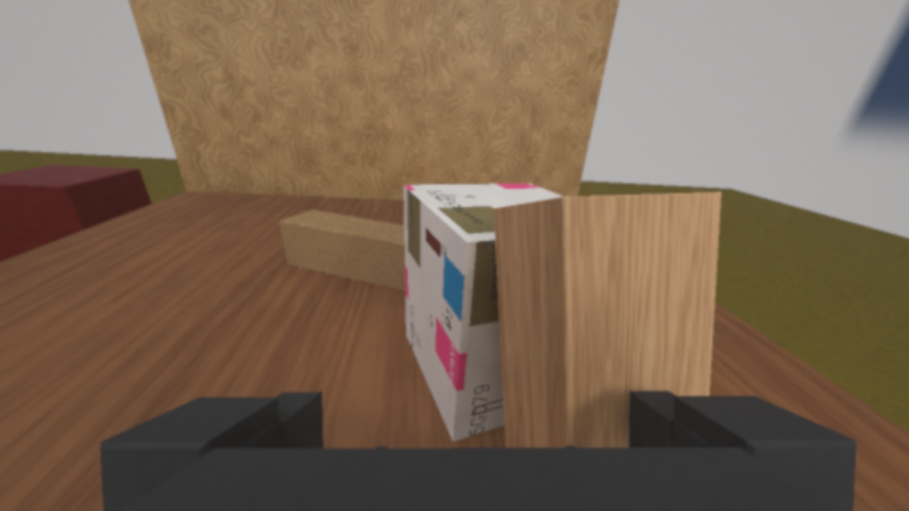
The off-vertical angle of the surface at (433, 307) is 0°.
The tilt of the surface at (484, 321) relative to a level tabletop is 90°.
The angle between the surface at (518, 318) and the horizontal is 90°.
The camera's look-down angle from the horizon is 22°.
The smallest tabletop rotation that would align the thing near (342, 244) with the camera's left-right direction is 20°.
